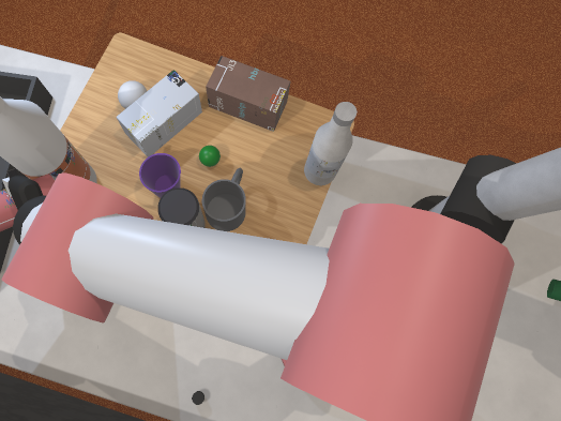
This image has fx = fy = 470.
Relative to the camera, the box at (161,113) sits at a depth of 82 centimeters.
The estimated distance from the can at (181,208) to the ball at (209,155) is 15 centimeters.
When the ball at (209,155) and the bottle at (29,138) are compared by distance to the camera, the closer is the bottle.
